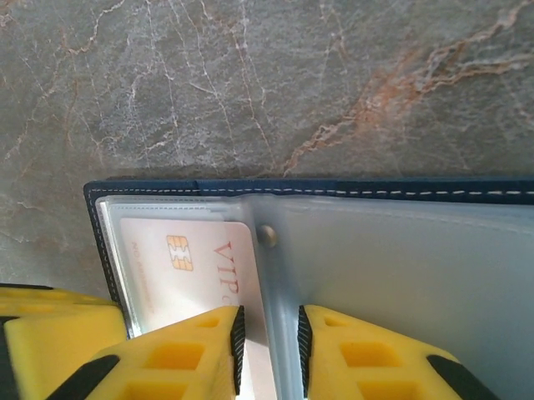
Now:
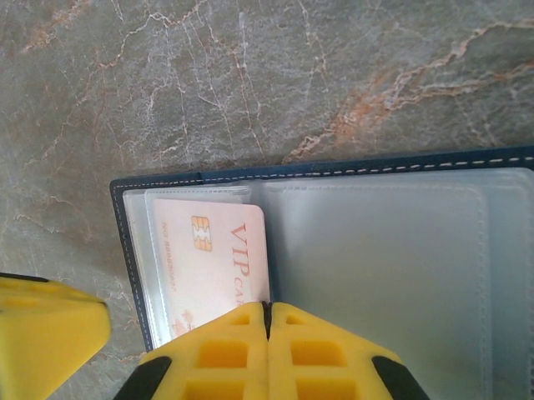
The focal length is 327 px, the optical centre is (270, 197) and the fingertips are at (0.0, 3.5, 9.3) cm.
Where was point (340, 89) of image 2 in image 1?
[361, 70]
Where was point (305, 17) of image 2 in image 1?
out of view
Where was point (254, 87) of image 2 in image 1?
[257, 70]
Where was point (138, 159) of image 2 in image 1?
[119, 157]
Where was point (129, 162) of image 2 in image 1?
[109, 161]
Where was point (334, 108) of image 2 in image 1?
[354, 92]
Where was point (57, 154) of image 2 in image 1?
[23, 155]
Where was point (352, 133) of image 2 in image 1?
[376, 121]
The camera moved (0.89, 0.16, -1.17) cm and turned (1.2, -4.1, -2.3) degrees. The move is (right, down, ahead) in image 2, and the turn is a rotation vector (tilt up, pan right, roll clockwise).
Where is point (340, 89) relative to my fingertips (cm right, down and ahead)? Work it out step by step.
In image 1: (361, 70)
Lens distortion: small
With the camera's turn undone = (361, 70) rotated by (-1.2, 4.1, 2.3) degrees = (391, 79)
Shift in x = 391 - 340 = 51 px
Pixels from centre = 391 - 270 = 121 px
Depth = (focal length * move right - pixels from centre * move ahead) / shift = (327 * 0.89 - 121 * (-1.17)) / 51 = (291.03 - (-141.57)) / 51 = 432.6 / 51 = 8.5 cm
Right of the camera = (x - centre x) * depth / focal length = (340 - 270) * 8.5 / 327 = 1.8 cm
Down from the camera = (y - centre y) * depth / focal length = (89 - 197) * 8.5 / 327 = -2.8 cm
Offset = (right, down, depth) - fingertips = (1.8, -2.8, 8.5) - (0.0, 3.5, 9.3) = (1.8, -6.3, -0.8) cm
Between the fingers? no
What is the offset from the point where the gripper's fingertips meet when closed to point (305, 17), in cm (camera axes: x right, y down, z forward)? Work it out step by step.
In image 1: out of view, so can't triangulate
Depth: about 8.4 cm
Right of the camera = (x - centre x) * depth / focal length = (305 - 270) * 8.4 / 327 = 0.9 cm
Down from the camera = (y - centre y) * depth / focal length = (17 - 197) * 8.4 / 327 = -4.6 cm
Offset = (right, down, depth) - fingertips = (0.9, -4.6, 8.4) - (0.0, 3.5, 9.3) = (0.9, -8.1, -0.9) cm
Between the fingers? no
